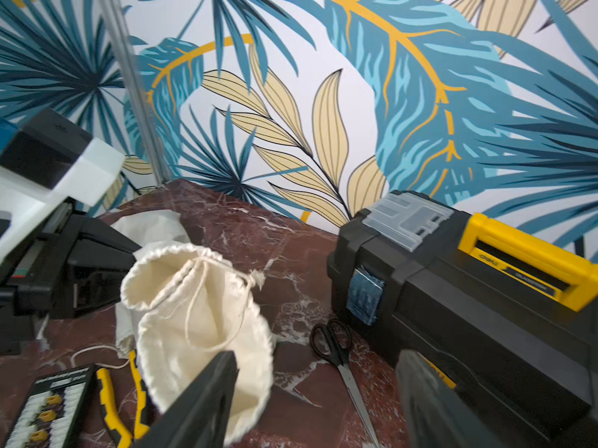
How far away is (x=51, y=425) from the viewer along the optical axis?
12.72 inches

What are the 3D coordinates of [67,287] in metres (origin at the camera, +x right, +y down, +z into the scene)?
(-0.167, 0.043, 0.196)

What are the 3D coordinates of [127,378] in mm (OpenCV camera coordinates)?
(-240, 204, 376)

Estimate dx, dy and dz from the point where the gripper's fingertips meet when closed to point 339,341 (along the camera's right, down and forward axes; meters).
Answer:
(0.062, 0.131, 0.319)

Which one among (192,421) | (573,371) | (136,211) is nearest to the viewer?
(192,421)

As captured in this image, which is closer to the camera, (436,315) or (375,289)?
(436,315)

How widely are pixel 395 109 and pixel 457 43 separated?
0.12 metres

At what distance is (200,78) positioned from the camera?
62.1cm

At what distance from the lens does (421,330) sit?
0.983ft

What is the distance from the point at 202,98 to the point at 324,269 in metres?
0.50

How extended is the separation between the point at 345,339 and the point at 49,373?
431 mm

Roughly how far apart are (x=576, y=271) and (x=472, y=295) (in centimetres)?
9.3

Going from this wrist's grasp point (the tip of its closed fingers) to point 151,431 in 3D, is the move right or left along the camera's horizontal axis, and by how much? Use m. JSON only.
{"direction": "left", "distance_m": 0.043}

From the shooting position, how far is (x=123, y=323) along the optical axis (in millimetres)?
398

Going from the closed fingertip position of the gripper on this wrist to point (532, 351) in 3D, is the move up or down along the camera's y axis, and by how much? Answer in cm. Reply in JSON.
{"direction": "down", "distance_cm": 6.0}

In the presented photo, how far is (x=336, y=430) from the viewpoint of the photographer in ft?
1.06

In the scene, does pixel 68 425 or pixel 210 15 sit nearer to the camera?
pixel 68 425

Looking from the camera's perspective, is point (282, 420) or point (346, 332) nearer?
point (282, 420)

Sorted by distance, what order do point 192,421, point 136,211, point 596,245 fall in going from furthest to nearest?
point 136,211 > point 596,245 > point 192,421

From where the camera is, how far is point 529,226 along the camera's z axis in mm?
427

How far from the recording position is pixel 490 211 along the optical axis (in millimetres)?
449

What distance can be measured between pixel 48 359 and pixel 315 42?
643 millimetres

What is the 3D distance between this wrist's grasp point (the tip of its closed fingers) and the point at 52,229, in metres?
0.22

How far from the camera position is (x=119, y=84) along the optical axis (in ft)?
2.31

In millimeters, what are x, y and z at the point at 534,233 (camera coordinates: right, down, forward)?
(430, 16, 428)

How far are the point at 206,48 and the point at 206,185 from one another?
1.141ft

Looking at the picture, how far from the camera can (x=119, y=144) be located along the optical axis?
2.442 ft
